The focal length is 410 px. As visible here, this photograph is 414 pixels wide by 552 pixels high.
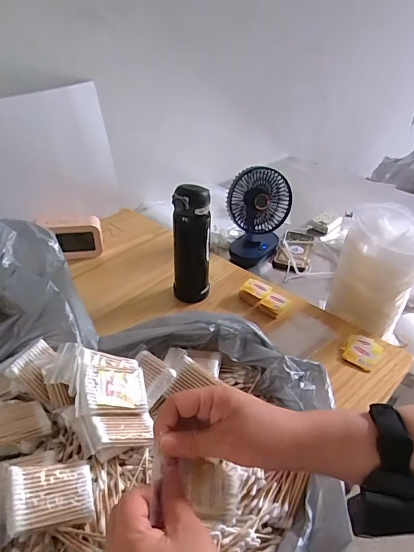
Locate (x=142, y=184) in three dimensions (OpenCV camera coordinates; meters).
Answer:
(-0.204, -0.290, 1.338)

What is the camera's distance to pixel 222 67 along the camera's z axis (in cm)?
150.1

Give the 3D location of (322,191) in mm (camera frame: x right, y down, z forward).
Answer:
(390, -282, 1371)

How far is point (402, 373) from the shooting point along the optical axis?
24.75 inches

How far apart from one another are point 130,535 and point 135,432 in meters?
0.163

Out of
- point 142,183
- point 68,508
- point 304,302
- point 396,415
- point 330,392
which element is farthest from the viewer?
point 142,183

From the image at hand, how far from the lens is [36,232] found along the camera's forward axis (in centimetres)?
73.0

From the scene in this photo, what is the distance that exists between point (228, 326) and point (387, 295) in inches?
11.62

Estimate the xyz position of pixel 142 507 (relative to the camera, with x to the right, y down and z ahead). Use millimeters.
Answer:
(-48, 172, 297)

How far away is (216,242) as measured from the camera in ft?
3.351

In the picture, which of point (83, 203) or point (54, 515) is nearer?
point (54, 515)

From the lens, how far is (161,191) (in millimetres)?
1391

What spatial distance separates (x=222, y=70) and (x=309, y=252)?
87.3 cm

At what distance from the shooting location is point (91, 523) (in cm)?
38.2

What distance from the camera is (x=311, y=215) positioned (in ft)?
4.751

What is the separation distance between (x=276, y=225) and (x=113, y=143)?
58.2 cm

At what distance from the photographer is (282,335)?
697 mm

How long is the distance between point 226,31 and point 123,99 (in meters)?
0.459

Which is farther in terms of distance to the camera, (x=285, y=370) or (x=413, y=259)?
(x=413, y=259)

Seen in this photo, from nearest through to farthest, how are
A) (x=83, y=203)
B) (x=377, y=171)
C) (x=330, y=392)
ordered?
1. (x=330, y=392)
2. (x=83, y=203)
3. (x=377, y=171)

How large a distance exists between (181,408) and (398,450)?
0.182m

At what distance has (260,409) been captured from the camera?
1.093ft
